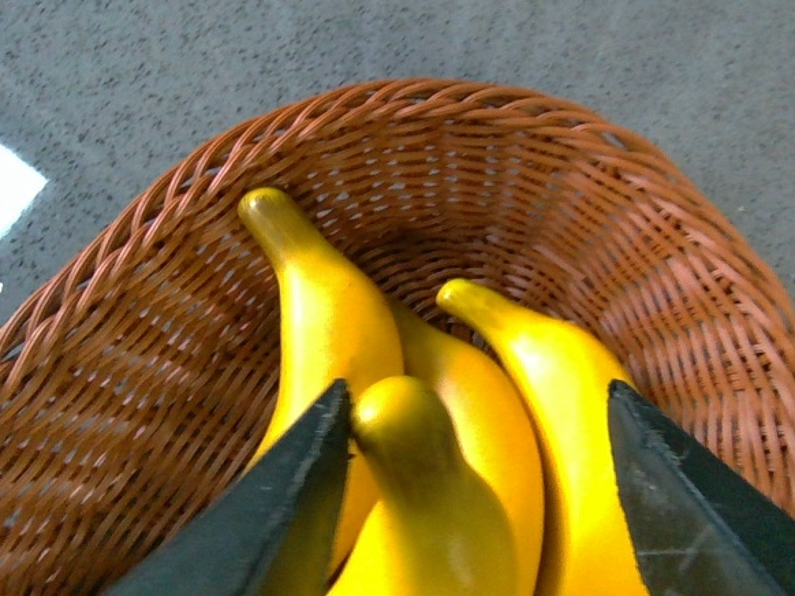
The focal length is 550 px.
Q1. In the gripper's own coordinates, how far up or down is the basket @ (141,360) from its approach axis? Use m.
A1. 0.045 m down.

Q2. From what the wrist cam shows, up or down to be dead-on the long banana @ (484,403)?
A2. Down.

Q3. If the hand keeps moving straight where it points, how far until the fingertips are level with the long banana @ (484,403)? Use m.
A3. Approximately 0.055 m.

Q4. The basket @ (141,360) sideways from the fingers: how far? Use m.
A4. 0.107 m left.

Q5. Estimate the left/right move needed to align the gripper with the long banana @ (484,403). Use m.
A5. 0.007 m right.

